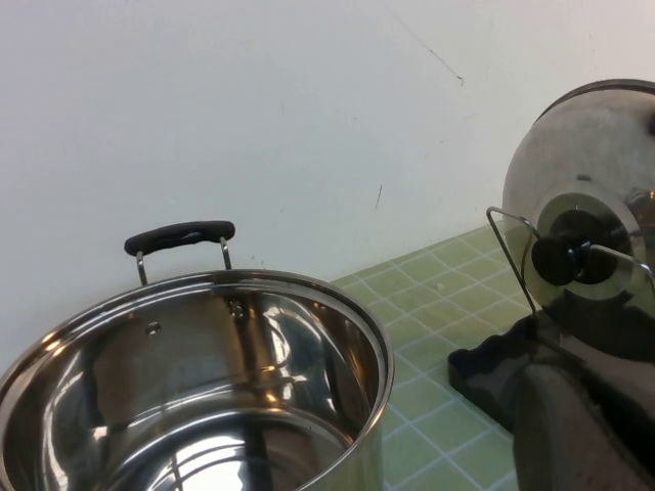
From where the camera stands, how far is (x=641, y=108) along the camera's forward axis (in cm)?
41.4

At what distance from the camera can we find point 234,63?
0.535 meters

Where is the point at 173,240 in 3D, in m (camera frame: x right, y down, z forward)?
(-0.113, -0.010, 0.465)

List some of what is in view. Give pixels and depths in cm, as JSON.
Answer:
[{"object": "rack", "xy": [491, 369], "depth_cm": 54.1}]

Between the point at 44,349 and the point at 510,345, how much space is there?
0.391 meters

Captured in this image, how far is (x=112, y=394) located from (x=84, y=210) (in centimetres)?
16.8

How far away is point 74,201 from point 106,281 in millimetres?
85

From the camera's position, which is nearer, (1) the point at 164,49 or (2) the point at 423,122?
(1) the point at 164,49

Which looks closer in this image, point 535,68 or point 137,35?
point 137,35

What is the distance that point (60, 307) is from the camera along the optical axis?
55.2 cm

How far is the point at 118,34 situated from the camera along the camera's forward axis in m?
0.477

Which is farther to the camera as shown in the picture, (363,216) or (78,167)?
(363,216)

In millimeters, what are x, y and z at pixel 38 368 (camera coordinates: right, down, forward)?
(-175, 71, 384)

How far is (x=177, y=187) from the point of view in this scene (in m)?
0.558

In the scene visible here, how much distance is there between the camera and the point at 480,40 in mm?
665

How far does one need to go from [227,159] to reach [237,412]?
0.756 ft

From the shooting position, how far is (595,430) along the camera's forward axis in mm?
85

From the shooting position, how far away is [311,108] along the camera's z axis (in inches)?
23.39
